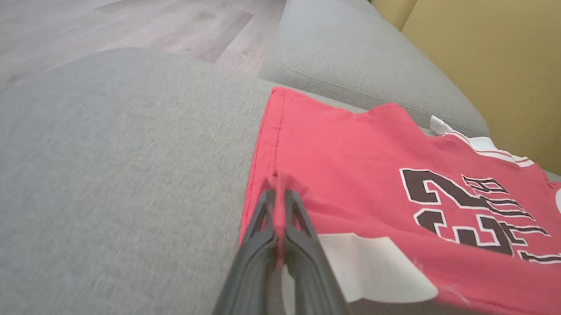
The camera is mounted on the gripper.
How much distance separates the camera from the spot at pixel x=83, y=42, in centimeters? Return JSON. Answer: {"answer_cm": 107.9}
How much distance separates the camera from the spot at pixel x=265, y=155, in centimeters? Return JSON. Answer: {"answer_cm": 22.2}
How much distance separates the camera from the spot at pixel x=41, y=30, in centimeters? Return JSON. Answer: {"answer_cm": 107.3}
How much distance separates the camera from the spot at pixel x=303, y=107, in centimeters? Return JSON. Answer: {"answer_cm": 31.0}
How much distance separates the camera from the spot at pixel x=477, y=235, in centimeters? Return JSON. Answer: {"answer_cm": 20.8}
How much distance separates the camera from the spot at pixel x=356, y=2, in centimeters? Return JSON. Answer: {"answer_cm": 143.6}
